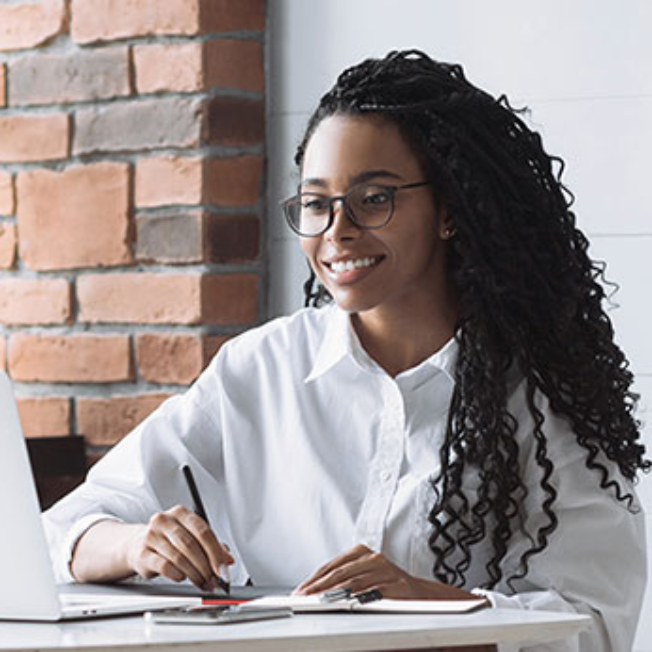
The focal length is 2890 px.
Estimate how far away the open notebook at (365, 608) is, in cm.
273.0
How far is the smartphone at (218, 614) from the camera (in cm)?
264.7
